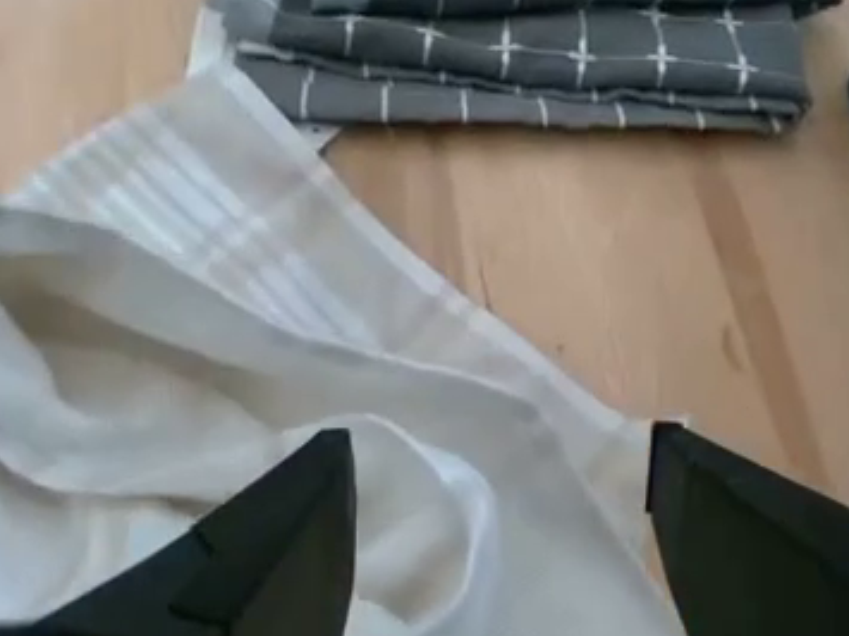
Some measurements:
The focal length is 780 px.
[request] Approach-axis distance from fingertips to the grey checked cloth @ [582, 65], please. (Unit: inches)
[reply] 9.1
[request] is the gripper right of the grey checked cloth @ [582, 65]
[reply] no
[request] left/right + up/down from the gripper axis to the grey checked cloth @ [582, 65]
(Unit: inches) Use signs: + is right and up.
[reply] (2.0, 2.0)
